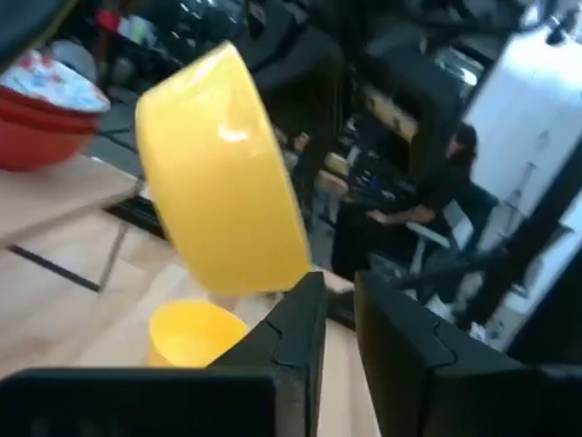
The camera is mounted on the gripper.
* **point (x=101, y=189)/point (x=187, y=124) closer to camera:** point (x=187, y=124)
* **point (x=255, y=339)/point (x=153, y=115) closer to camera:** point (x=255, y=339)
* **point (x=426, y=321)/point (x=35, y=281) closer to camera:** point (x=426, y=321)
